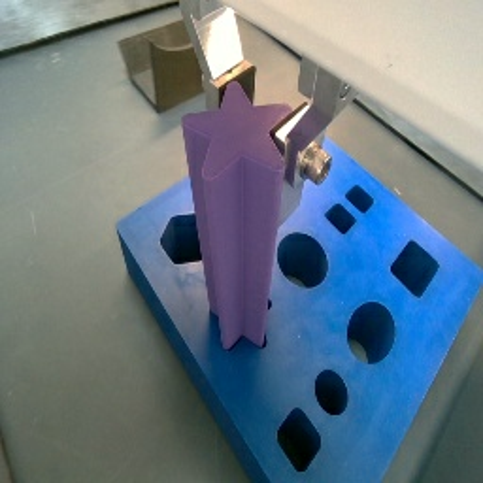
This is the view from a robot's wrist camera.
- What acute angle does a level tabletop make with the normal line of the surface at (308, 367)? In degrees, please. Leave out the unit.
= 89
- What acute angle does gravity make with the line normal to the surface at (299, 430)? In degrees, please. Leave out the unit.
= 89
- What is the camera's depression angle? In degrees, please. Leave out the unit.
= 50
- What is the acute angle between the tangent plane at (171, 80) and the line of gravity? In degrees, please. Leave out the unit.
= 1
